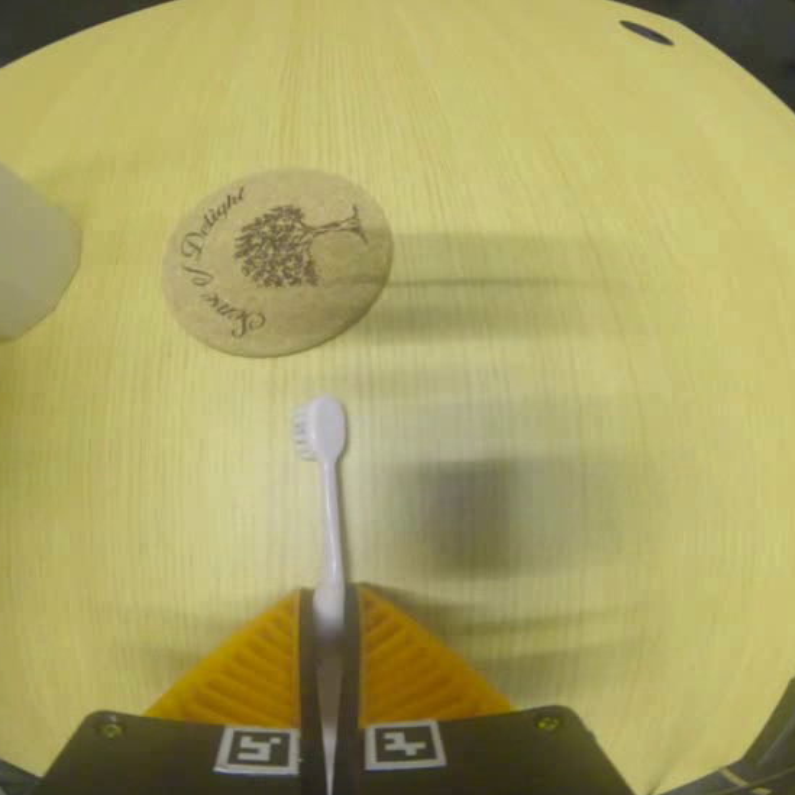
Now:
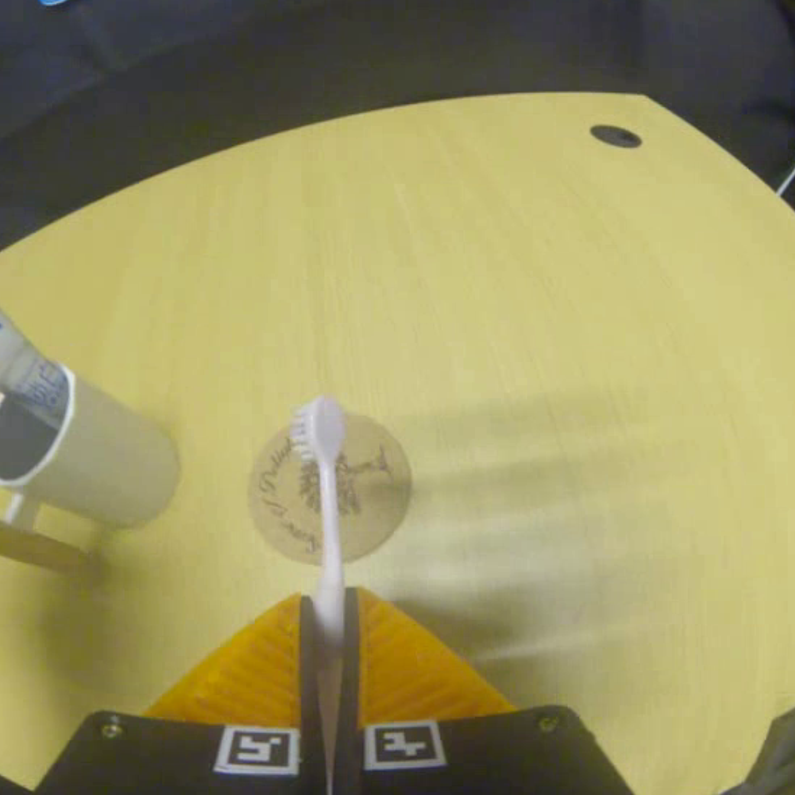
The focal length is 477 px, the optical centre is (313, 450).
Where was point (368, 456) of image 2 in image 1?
[336, 218]
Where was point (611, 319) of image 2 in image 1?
[637, 152]
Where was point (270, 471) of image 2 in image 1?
[197, 232]
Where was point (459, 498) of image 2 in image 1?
[448, 285]
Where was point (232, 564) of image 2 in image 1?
[131, 354]
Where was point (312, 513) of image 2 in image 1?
[247, 284]
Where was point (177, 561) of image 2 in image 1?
[63, 355]
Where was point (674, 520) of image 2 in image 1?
[710, 368]
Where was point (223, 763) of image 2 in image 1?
on the gripper
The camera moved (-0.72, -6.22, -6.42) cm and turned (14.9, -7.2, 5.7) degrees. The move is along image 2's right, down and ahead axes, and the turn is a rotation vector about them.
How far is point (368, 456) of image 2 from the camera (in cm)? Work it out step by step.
Same point in image 1: (336, 218)
Lens distortion: too large to triangulate
Estimated depth: about 26.8 cm
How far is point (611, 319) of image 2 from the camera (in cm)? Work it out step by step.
Same point in image 1: (637, 152)
Lens distortion: too large to triangulate
Estimated depth: about 25.2 cm
